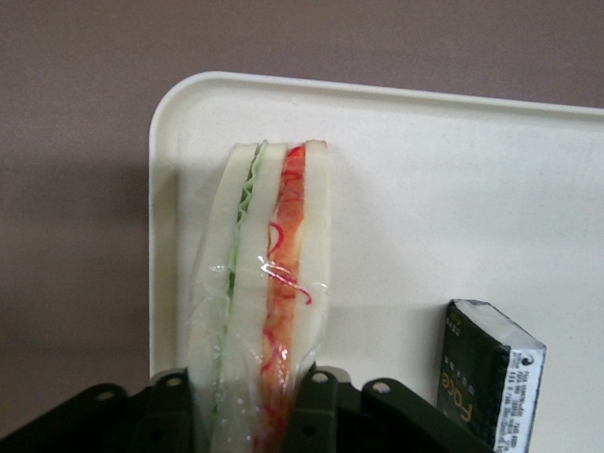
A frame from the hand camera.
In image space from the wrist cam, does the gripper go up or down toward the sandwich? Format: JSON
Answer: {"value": "up"}
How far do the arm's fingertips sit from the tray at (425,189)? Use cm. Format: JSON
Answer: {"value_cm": 11.4}
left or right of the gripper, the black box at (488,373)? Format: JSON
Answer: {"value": "right"}
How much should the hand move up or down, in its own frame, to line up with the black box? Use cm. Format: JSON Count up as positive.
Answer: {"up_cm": -1.2}
